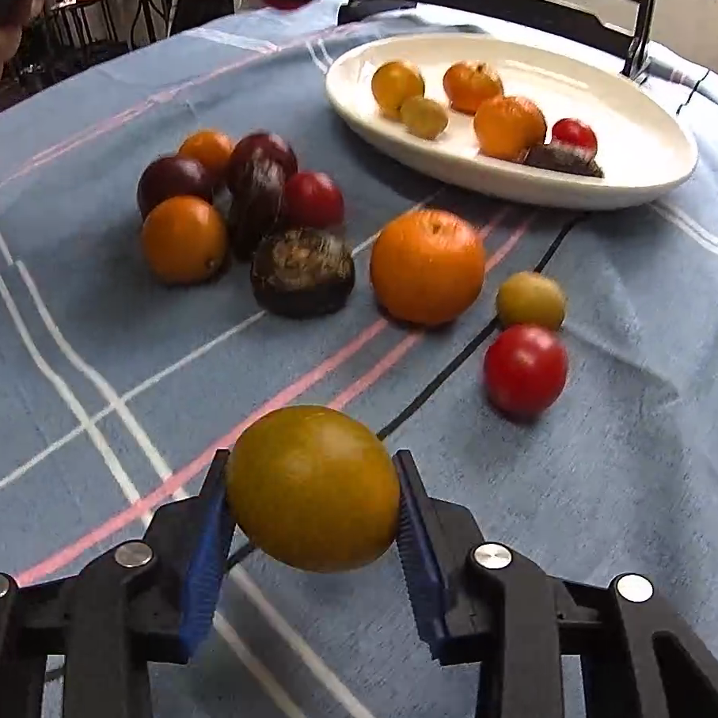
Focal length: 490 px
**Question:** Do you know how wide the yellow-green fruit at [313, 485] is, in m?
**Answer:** ~0.035 meters

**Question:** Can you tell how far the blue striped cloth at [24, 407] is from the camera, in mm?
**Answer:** ~166 millimeters

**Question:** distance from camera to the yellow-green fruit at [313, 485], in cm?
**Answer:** ~8.9 centimeters

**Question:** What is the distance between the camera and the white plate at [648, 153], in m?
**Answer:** ~0.256 meters

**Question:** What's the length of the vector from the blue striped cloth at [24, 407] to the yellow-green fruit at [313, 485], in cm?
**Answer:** ~13.8 centimeters

